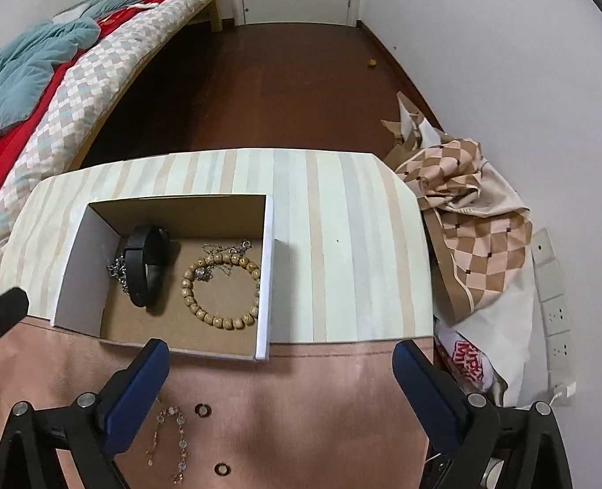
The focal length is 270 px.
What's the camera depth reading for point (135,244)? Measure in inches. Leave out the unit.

7.8

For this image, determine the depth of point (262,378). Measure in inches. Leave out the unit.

8.0

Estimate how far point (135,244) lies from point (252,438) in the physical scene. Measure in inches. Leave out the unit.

7.5

